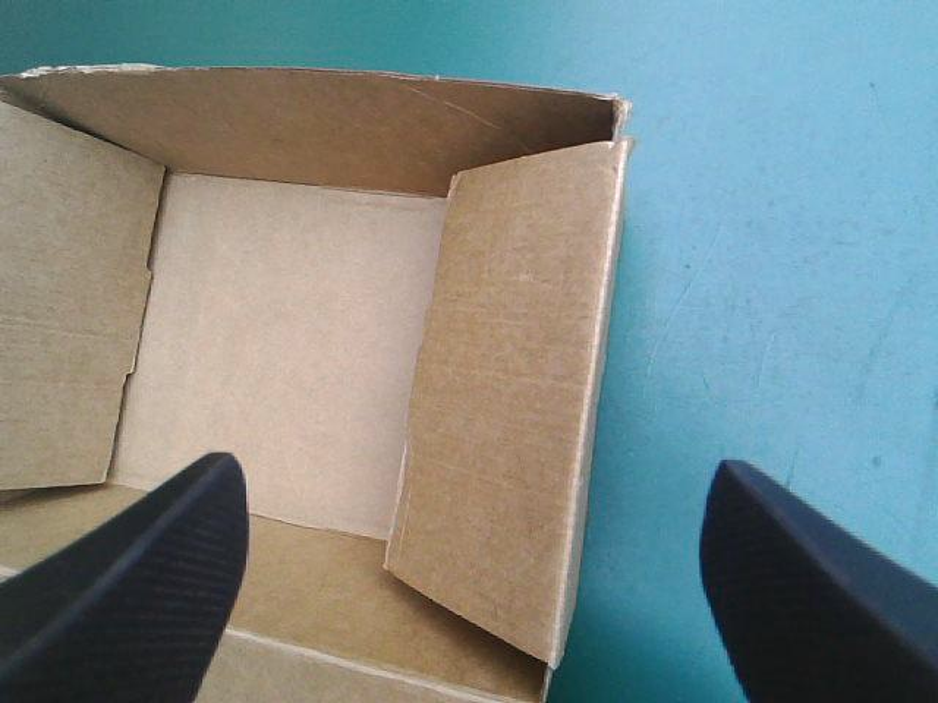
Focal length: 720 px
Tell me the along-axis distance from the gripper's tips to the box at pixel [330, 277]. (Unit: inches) Around 10.3 inches to go.
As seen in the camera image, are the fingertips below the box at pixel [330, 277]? Yes.
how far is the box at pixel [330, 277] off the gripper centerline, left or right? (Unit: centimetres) Looks like 7.5 centimetres left.
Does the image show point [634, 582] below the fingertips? Yes.
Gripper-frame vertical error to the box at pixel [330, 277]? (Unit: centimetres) Move 4.2 centimetres down.
